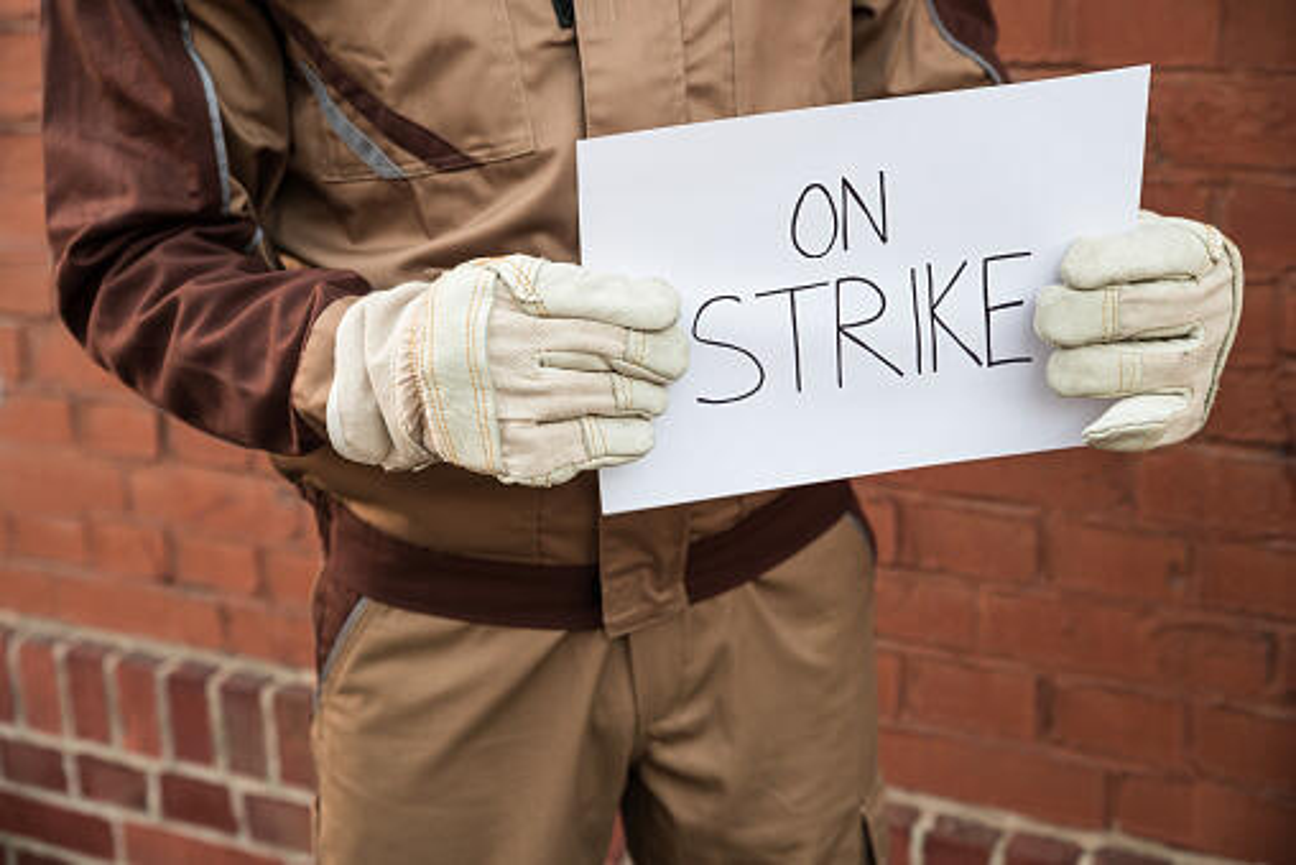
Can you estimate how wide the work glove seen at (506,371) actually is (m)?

Roughly 0.113 meters

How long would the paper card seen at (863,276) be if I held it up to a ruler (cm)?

Roughly 32.5 centimeters

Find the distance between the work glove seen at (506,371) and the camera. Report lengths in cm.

Roughly 115.3 centimeters

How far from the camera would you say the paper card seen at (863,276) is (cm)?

Roughly 122.9 centimeters

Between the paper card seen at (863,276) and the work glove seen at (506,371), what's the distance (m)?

Roughly 0.206 meters

